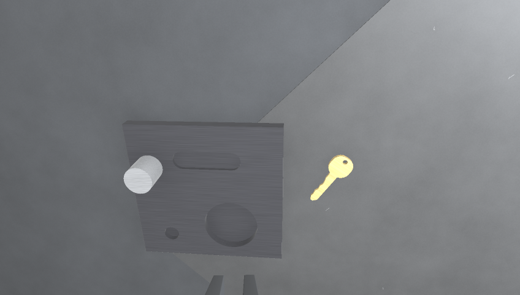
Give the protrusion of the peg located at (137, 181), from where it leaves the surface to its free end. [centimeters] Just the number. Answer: 2
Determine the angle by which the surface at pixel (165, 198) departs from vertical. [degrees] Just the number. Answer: 90
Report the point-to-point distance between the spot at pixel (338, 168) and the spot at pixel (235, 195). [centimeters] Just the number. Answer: 9
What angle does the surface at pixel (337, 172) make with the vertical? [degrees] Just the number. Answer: 90
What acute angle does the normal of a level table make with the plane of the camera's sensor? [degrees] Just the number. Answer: 66
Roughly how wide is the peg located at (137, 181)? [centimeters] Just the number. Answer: 2
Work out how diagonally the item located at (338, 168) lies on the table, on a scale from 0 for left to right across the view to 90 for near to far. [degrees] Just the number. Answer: 56
